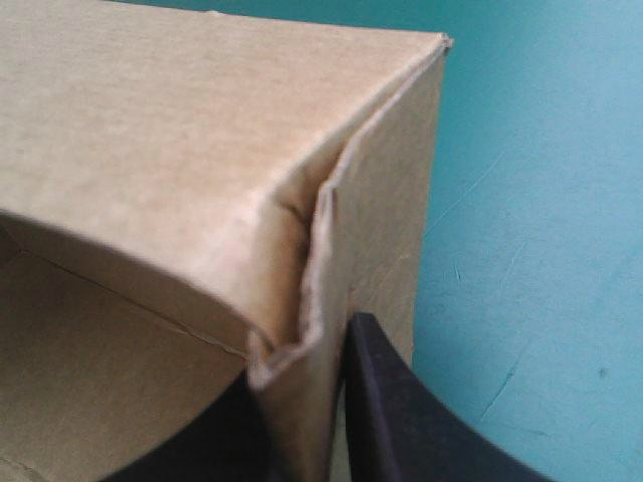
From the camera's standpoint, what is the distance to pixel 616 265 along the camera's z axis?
22.7 centimetres

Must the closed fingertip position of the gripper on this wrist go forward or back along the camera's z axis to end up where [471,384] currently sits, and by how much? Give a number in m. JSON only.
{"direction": "forward", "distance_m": 0.099}

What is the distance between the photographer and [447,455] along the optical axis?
0.214ft

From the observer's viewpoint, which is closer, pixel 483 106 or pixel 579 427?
pixel 579 427

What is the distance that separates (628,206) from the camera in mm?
236

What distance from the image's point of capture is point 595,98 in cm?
26.8

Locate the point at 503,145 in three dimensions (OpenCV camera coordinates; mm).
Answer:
(99, -39, 270)

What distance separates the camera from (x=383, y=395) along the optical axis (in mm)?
82

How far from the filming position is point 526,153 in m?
0.264

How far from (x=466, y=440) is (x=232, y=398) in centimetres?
3.7

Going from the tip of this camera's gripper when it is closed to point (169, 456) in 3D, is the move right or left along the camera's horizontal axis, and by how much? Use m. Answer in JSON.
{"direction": "left", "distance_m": 0.021}

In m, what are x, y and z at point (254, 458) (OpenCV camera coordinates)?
(-0.008, 0.031, 0.064)

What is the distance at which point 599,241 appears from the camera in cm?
23.4

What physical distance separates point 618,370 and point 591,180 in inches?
3.61

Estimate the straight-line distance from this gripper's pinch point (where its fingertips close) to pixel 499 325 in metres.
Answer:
0.135

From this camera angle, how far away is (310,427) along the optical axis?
8.7cm

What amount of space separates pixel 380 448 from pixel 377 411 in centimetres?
1.0

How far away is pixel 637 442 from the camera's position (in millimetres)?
194

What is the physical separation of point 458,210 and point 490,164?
3.2 cm

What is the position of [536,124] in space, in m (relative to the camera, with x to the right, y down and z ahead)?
(0.117, -0.051, 0.271)

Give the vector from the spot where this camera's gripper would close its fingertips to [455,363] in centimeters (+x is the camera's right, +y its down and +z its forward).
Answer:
(6.0, 3.4, 10.5)

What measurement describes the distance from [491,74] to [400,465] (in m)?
0.274

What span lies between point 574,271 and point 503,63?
0.438 feet
